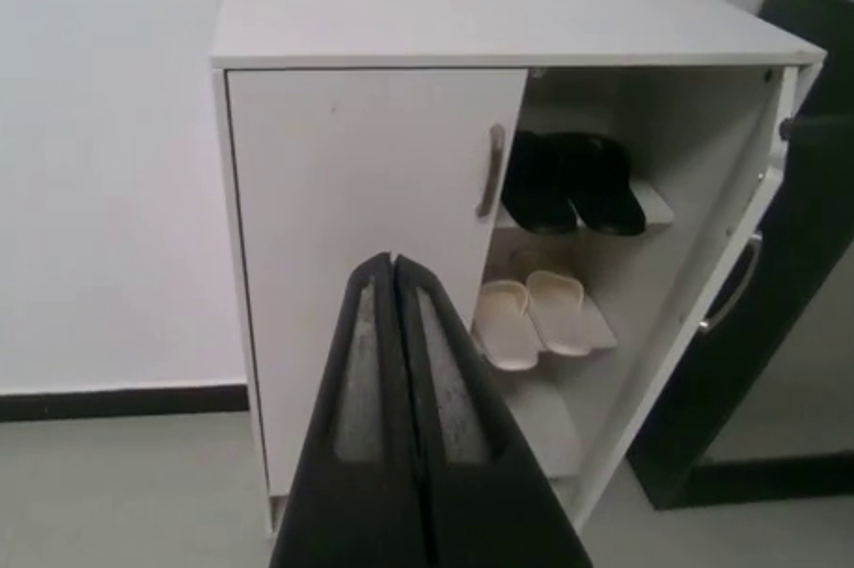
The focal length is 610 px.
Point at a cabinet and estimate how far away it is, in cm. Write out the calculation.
Pixel: (496, 13)
Opposite edges: (234, 242), (739, 251)
Apparent span = √((739 − 234)² + (251 − 242)²) = 505 px
True span ≈ 51.4 cm
Distance = focal length × true span / apparent span = 610 × 51.4 / 505 = 62.1 cm
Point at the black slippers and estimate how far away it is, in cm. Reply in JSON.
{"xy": [580, 179], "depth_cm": 77.6}
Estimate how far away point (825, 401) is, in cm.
93.5
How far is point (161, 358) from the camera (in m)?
1.12
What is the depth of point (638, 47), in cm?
53.3
